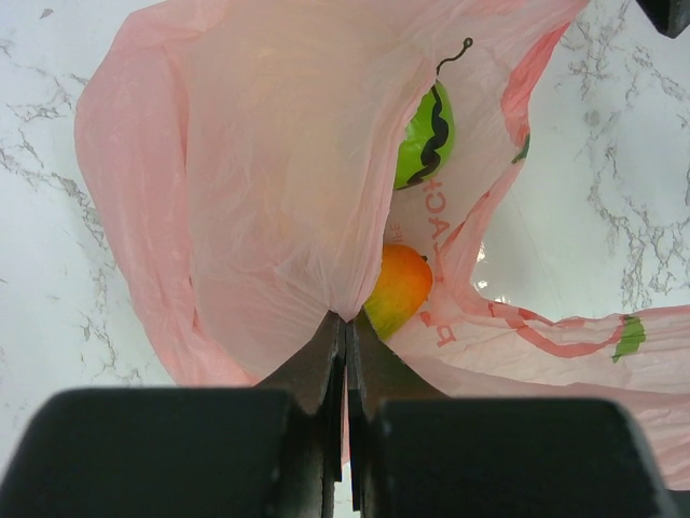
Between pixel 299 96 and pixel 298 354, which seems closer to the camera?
pixel 298 354

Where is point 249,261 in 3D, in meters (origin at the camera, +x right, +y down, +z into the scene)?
(-0.058, 0.001, 0.240)

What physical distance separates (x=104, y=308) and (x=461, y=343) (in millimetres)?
290

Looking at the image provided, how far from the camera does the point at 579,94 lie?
333 millimetres

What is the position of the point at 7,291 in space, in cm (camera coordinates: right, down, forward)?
(-28.9, 2.6, 35.1)

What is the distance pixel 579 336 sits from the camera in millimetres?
316

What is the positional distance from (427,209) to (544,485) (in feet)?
0.988

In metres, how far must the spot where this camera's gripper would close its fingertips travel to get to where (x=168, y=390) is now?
0.116

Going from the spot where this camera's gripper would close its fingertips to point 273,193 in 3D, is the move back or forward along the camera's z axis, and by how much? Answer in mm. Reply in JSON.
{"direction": "forward", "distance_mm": 92}

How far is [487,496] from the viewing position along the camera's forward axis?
0.029 meters

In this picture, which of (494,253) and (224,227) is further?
(494,253)

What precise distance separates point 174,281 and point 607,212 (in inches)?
13.09

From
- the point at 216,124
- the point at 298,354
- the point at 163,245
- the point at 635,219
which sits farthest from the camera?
the point at 635,219

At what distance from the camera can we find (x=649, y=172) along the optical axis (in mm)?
333

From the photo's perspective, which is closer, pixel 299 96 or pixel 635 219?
pixel 299 96

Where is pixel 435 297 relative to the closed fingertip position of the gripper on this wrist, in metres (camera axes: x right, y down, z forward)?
(0.063, 0.008, 0.161)

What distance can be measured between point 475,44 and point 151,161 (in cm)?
24.1

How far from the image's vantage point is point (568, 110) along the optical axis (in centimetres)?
33.4

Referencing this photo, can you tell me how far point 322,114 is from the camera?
0.777 ft

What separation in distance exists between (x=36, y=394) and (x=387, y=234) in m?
0.324

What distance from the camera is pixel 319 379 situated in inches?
3.31

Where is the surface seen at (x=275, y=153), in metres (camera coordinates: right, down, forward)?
(-0.044, -0.062, 0.245)

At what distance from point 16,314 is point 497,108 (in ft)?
1.385

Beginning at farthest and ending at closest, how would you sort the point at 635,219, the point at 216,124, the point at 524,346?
the point at 635,219 → the point at 524,346 → the point at 216,124

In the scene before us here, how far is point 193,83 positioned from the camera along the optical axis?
266 millimetres

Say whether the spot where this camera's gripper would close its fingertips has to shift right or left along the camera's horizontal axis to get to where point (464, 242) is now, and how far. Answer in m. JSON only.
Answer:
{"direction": "right", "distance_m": 0.086}

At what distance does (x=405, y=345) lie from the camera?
1.016 ft
